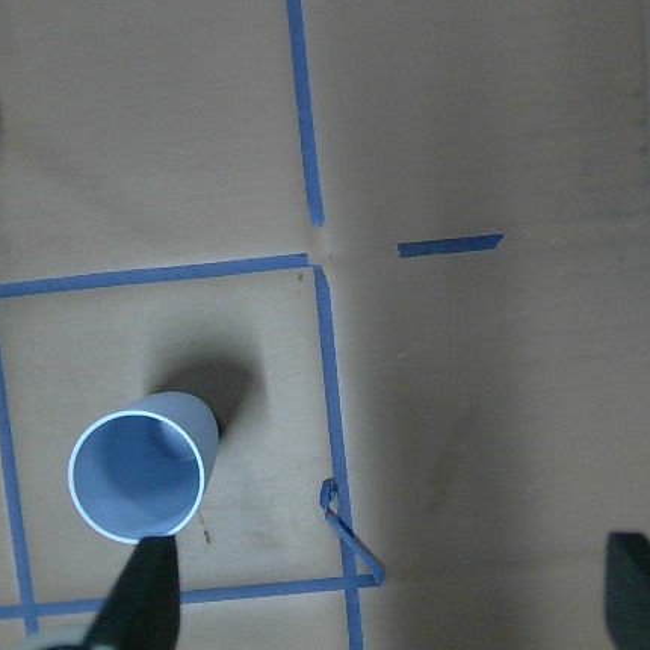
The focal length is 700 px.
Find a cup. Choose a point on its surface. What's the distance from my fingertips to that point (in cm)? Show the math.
Where the fingertips would meet: pixel (395, 541), depth ~ 16.0 cm
Cup: pixel (141, 464), depth ~ 48.3 cm
Forward = object depth - fingertip depth = 48.3 - 16.0 = 32.3 cm
Right of the fingertips ~ -15.1 cm
Down from the fingertips ~ 6.5 cm
Straight-line distance = sqrt(forward**2 + right**2 + down**2) = sqrt(32.3**2 + (-15.1)**2 + 6.5**2) = 36.2 cm
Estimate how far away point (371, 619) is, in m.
0.52
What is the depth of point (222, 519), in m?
0.51
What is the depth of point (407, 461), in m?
0.51
